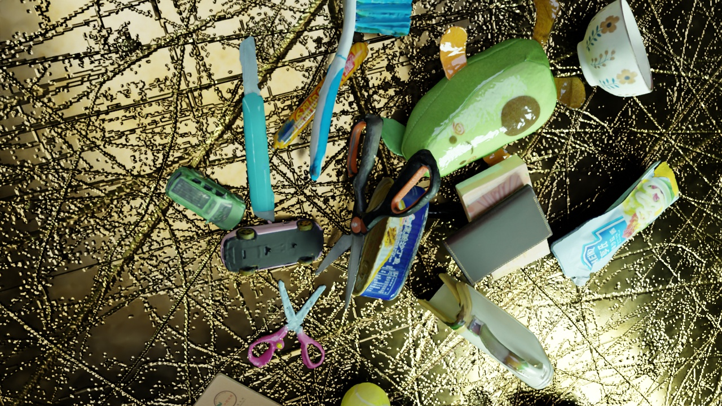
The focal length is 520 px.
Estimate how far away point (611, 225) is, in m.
0.683
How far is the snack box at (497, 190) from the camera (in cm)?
64.9
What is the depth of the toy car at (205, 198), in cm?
57.9
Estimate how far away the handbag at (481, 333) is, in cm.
63.0
